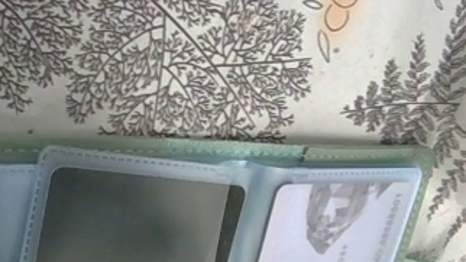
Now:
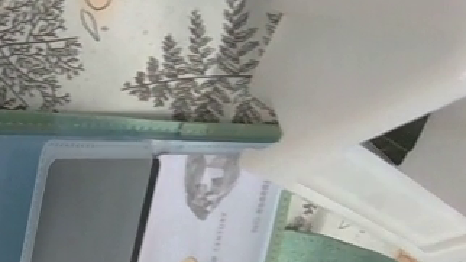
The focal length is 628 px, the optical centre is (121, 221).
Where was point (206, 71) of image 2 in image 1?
[418, 97]
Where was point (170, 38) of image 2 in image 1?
[392, 62]
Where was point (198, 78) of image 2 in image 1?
[410, 104]
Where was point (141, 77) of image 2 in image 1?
[359, 101]
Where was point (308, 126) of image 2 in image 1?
out of view
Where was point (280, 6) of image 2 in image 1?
out of view
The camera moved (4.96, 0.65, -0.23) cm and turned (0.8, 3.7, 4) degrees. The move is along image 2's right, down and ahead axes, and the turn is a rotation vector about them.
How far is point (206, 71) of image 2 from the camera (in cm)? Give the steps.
Same point in image 1: (418, 97)
Lens distortion: small
With the camera's turn undone = (418, 97) rotated by (-0.8, -3.7, -4) degrees = (360, 91)
Disparity in x = 360 − 206 = 154 px
Pixels from centre = 360 − 121 = 239 px
Depth = (focal length × move right − pixels from centre × move ahead) / disparity = (628 × 4.96 − 239 × (-0.23)) / 154 = (3114.88 − (-54.97)) / 154 = 3169.85 / 154 = 20.6 cm
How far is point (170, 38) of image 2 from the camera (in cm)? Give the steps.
Same point in image 1: (392, 62)
Lens distortion: small
With the camera's turn undone = (392, 62) rotated by (-0.8, -3.7, -4) degrees = (333, 58)
Disparity in x = 333 − 170 = 163 px
Pixels from centre = 333 − 121 = 212 px
Depth = (focal length × move right − pixels from centre × move ahead) / disparity = (628 × 4.96 − 212 × (-0.23)) / 163 = (3114.88 − (-48.76)) / 163 = 3163.64 / 163 = 19.4 cm
